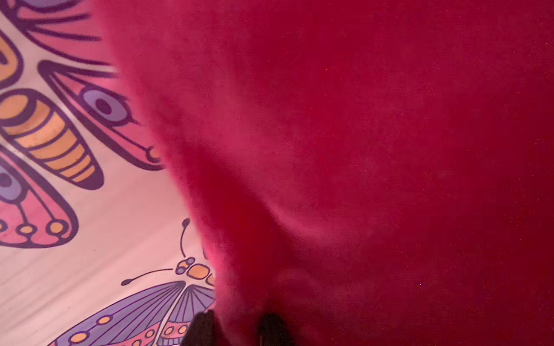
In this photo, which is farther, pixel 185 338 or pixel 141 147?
pixel 141 147

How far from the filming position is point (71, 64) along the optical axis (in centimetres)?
10.3

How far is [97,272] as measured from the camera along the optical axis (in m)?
0.168

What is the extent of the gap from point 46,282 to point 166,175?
0.302 feet

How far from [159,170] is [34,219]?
64 millimetres

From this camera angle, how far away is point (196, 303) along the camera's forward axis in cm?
25.2

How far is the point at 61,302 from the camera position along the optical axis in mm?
166

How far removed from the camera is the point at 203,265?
0.226m

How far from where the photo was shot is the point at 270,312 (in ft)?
0.336

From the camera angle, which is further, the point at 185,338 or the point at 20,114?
the point at 20,114

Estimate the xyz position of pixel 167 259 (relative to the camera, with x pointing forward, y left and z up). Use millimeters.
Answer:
(197, 79, -58)

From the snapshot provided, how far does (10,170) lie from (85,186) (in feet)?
0.102

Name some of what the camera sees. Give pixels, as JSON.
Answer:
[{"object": "crimson t-shirt", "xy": [395, 115]}]

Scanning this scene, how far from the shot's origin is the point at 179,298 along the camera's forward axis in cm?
23.4

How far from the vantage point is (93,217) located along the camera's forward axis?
145 mm

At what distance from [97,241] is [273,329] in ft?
0.411

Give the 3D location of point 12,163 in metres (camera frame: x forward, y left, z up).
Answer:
(0.110, 0.115, 0.004)

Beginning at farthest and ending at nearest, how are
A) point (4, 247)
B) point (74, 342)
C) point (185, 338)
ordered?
point (74, 342), point (4, 247), point (185, 338)
